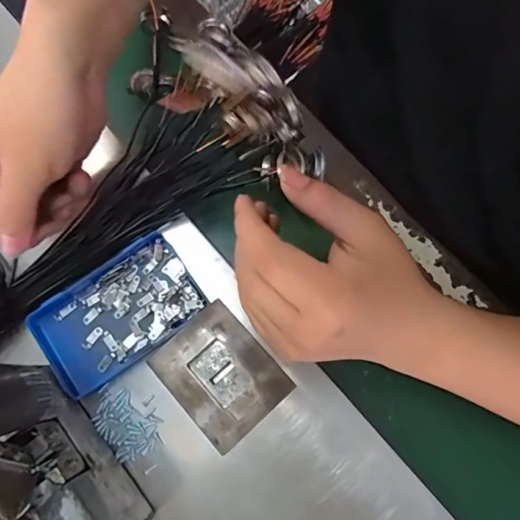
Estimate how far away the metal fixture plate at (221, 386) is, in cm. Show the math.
Edges: (179, 330), (260, 421)
True span ≈ 8.3 cm
Span in pixels = √((260 - 179)² + (421 - 330)²) = 122 px
Focal length ≈ 450 px
Depth = focal length · true span / span in pixels = 450 · 8.3 / 122 = 30.6 cm
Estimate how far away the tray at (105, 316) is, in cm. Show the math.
Edges: (48, 360), (185, 268)
True span ≈ 12.0 cm
Span in pixels = √((185 - 48)² + (360 - 268)²) = 165 px
Depth = focal length · true span / span in pixels = 450 · 12.0 / 165 = 32.7 cm
